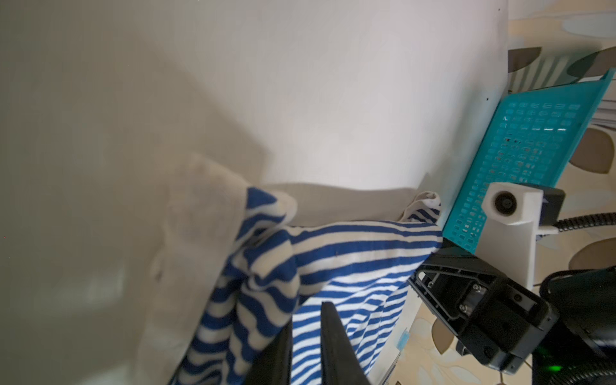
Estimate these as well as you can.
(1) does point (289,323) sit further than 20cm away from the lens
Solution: no
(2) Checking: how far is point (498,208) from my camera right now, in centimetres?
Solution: around 22.1cm
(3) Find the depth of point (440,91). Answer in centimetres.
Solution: around 16.1cm
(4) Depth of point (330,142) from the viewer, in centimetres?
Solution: around 9.3cm
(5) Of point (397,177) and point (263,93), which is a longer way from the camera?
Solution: point (397,177)
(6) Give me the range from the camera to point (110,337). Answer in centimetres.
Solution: around 6.2cm
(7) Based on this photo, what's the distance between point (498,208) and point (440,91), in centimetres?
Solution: around 14.3cm
